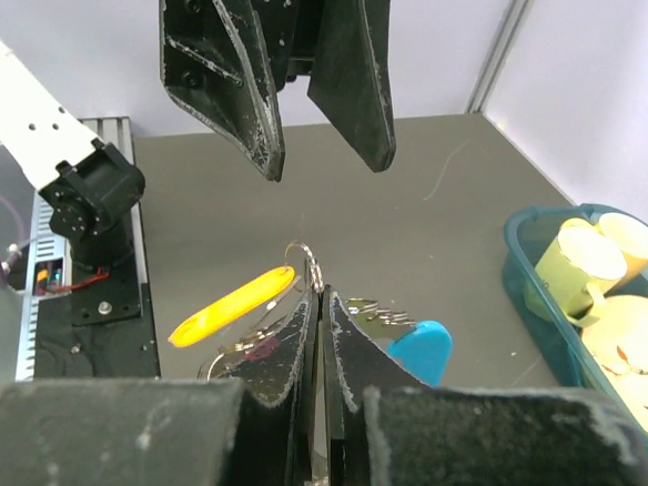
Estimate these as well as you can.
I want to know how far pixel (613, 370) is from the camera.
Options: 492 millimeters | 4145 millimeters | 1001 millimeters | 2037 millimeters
492 millimeters
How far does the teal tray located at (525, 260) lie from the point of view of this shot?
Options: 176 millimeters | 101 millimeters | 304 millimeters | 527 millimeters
527 millimeters
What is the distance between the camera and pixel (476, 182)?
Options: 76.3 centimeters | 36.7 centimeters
76.3 centimeters
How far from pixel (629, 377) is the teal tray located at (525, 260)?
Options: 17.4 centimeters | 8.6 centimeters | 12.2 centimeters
17.4 centimeters
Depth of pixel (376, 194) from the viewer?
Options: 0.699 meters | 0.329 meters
0.699 meters
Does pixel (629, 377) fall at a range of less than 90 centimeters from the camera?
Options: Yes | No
Yes
